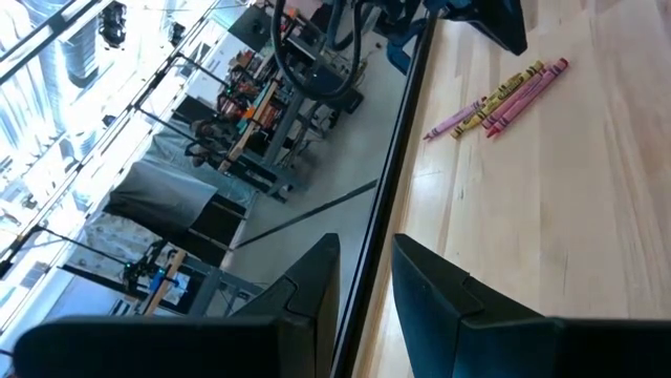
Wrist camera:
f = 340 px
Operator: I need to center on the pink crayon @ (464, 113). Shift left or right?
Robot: Right.
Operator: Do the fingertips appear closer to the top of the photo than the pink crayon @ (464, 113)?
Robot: No.
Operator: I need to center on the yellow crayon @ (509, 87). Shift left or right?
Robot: Right.
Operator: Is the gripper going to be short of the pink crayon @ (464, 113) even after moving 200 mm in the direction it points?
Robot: Yes.
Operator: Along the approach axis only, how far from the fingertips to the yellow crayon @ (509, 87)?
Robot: 269 mm.
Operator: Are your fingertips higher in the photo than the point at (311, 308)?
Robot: Yes.
